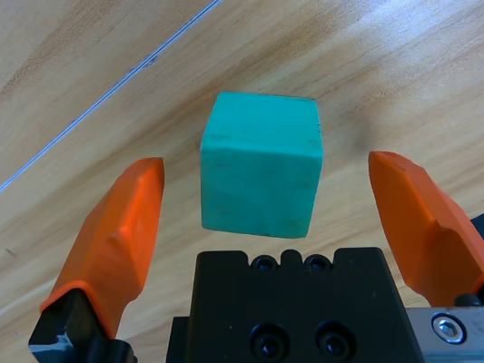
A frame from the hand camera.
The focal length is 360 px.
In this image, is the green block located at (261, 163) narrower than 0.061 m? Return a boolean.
true
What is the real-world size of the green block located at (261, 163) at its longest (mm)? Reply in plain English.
The estimated length of the green block located at (261, 163) is 55 mm.
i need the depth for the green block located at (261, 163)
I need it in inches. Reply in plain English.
The green block located at (261, 163) sits 4.6 in from the camera.
